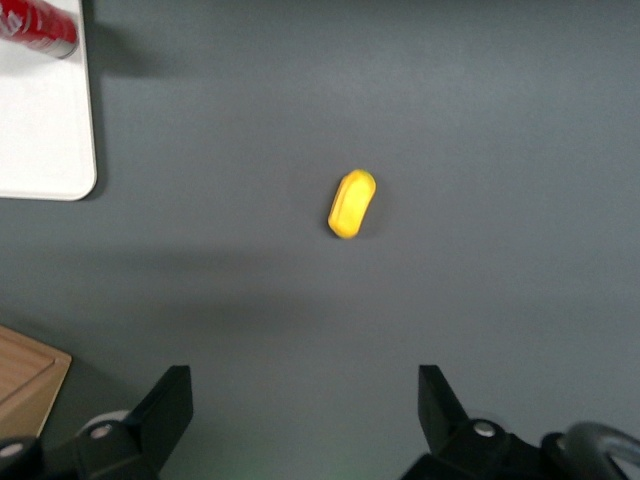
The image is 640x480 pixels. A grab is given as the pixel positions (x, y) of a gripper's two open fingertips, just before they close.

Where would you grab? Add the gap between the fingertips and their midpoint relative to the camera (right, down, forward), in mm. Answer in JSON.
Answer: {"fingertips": [[326, 192], [370, 210]], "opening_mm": 58, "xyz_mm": [30, -47, 468]}

